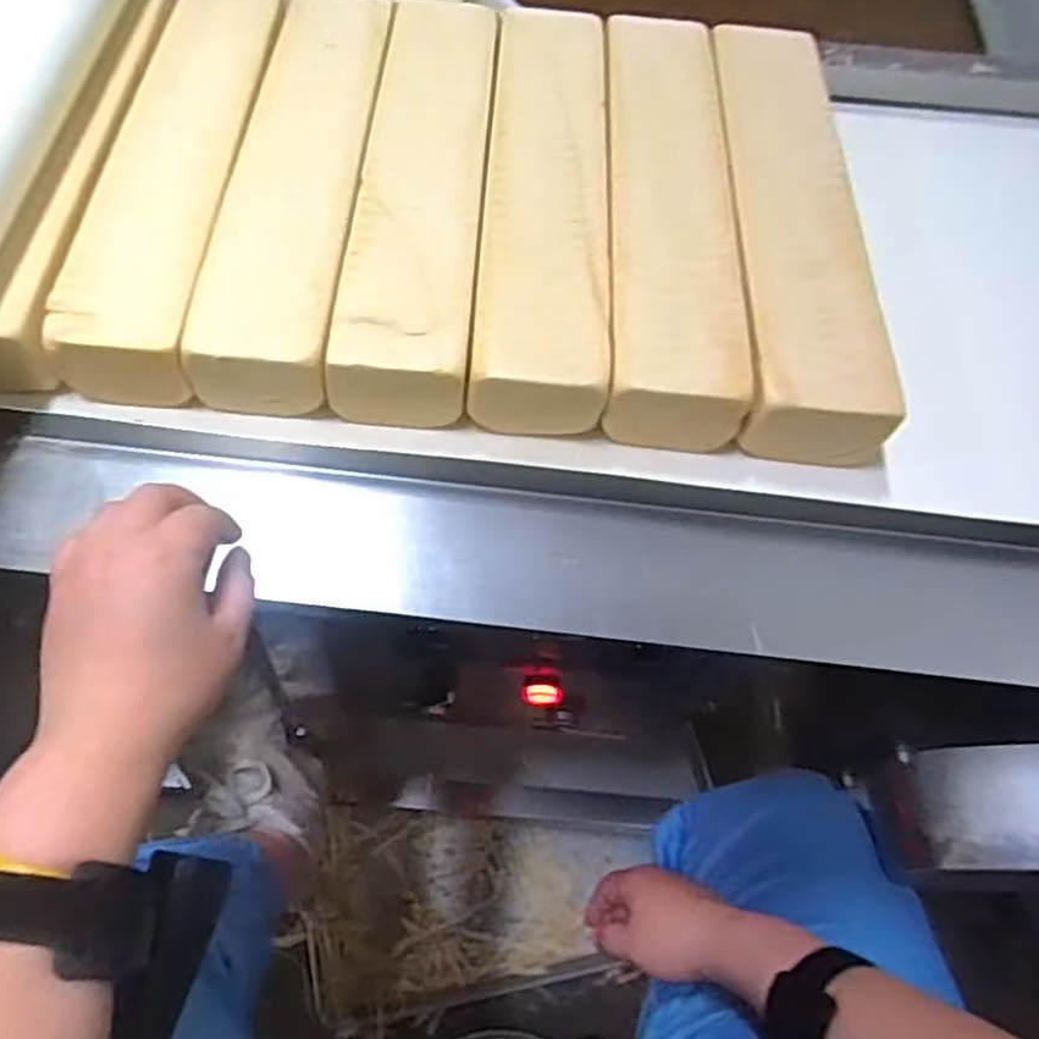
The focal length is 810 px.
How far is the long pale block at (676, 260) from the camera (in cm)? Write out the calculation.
Edge pixels: (682, 21), (676, 451)
Real size ≈ 28.5 cm
Size in the image = sqrt((682 - 676)^2 + (451 - 21)^2) = 430 px
Distance from the camera = focal length * real size / size in the image = 810 * 28.5 / 430 = 53.7 cm
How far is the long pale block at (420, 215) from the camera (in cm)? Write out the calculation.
Edge pixels: (433, 0), (393, 427)
Real size ≈ 28.6 cm
Size in the image = sqrt((433 - 393)^2 + (427 - 0)^2) = 429 px
Distance from the camera = focal length * real size / size in the image = 810 * 28.6 / 429 = 54.0 cm
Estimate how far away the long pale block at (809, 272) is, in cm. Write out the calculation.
Edge pixels: (795, 31), (820, 466)
Real size ≈ 29.0 cm
Size in the image = sqrt((820 - 795)^2 + (466 - 31)^2) = 436 px
Distance from the camera = focal length * real size / size in the image = 810 * 29.0 / 436 = 53.9 cm
